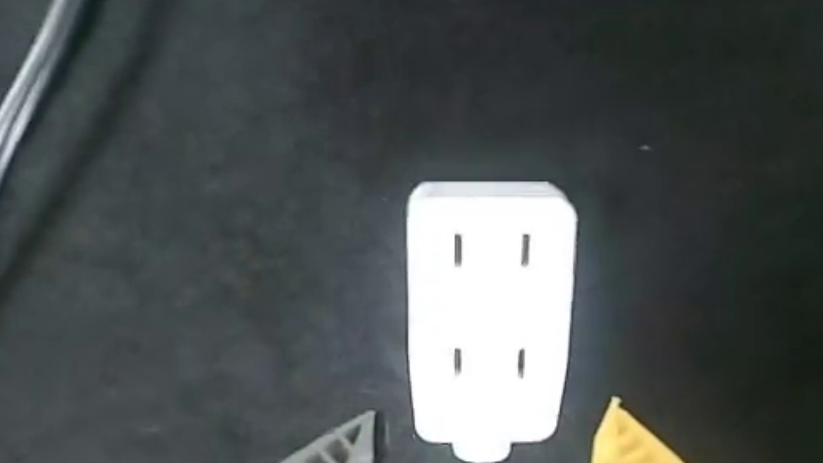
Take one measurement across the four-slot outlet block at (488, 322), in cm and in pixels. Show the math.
Real span ≈ 2.9 cm
Endpoints: (409, 322), (568, 322)
Span in pixels = 568 - 409 = 159 px
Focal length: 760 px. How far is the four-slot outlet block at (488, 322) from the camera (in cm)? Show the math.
Distance from the camera = focal length * real span / span in pixels = 760 * 2.9 / 159 = 13.9 cm
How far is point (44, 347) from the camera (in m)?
0.167
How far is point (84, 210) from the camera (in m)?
0.155
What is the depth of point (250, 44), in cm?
14.1
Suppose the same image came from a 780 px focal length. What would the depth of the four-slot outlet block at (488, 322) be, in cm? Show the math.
Distance from the camera = focal length * real span / span in pixels = 780 * 2.9 / 159 = 14.2 cm
